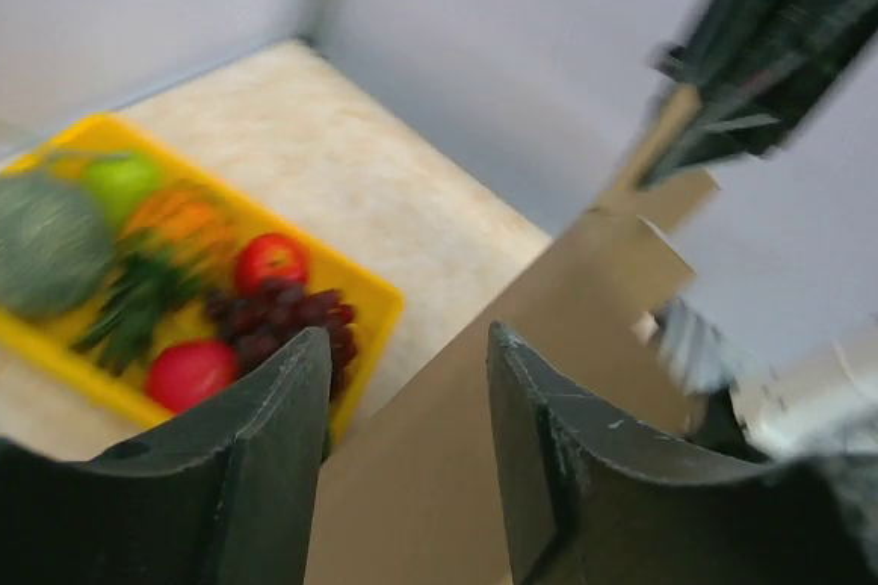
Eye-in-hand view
If I poke the melon at (29, 241) on its left side, will it slide toward the centre of the photo?
yes
The melon at (29, 241) sits toward which compass direction, east or west, if this photo was taken with the camera level and looking north?
west
